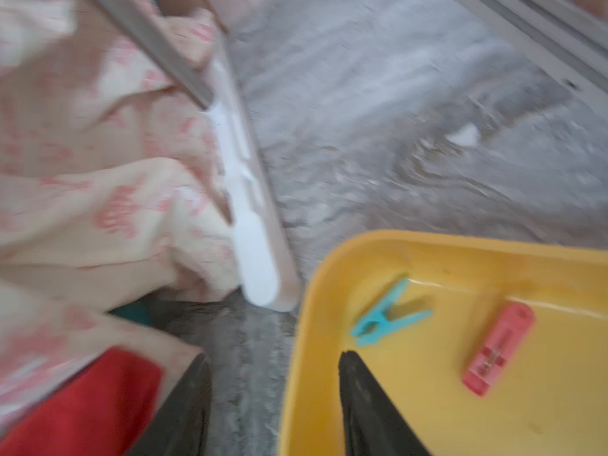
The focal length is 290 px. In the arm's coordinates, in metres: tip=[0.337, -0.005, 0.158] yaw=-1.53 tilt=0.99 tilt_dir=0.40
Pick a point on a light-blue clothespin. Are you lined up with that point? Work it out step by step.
Light-blue clothespin: pixel (380, 318)
Where the gripper would land, going straight down: (375, 358)
Gap right in the picture ≈ 0.008 m
Gap up in the picture ≈ 0.025 m
Picture right, in the arm's axes = (cos(yaw), sin(yaw)) = (cos(-1.53), sin(-1.53)) = (0.041, -0.999)
Picture up, in the arm's axes = (-sin(yaw), cos(yaw)) = (0.999, 0.041)
Move = gap right × picture right + gap up × picture up = 0.008 × (0.041, -0.999) + 0.025 × (0.999, 0.041) = (0.025, -0.007) m
Target = tip + move = (0.337, -0.005) + (0.025, -0.007) = (0.362, -0.012) m
Distance to move = √(0.025² + (-0.007)²) = 0.026 m
Lined up (within 0.02 m)? 0.026 ≥ 0.02, so no
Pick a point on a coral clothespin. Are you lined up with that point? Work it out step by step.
Coral clothespin: pixel (497, 349)
Where the gripper would land, going straight down: (375, 358)
Gap right in the picture ≈ 0.075 m
Gap up in the picture ≈ 0.006 m
Picture right, in the arm's axes = (cos(yaw), sin(yaw)) = (cos(-1.53), sin(-1.53)) = (0.041, -0.999)
Picture up, in the arm's axes = (-sin(yaw), cos(yaw)) = (0.999, 0.041)
Move = gap right × picture right + gap up × picture up = 0.075 × (0.041, -0.999) + 0.006 × (0.999, 0.041) = (0.009, -0.075) m
Target = tip + move = (0.337, -0.005) + (0.009, -0.075) = (0.346, -0.080) m
Distance to move = √(0.009² + (-0.075)²) = 0.076 m
Lined up (within 0.02 m)? 0.076 ≥ 0.02, so no
